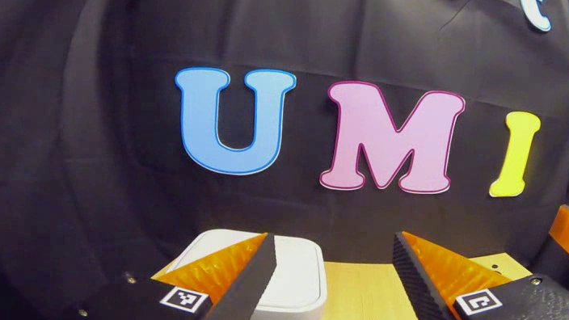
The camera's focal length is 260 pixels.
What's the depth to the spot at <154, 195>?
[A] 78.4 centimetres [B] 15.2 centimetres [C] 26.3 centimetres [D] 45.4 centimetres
[A] 78.4 centimetres

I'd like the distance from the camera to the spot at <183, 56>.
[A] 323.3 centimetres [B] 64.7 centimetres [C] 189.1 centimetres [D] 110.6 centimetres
[B] 64.7 centimetres

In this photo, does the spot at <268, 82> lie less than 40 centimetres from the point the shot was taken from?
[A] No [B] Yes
[A] No

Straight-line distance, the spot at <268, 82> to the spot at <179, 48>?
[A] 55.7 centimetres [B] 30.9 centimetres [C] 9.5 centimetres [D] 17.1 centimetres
[B] 30.9 centimetres

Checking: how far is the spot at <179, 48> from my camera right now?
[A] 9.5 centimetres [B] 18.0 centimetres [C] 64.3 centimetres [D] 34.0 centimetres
[C] 64.3 centimetres

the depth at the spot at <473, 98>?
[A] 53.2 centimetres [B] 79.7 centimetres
[A] 53.2 centimetres

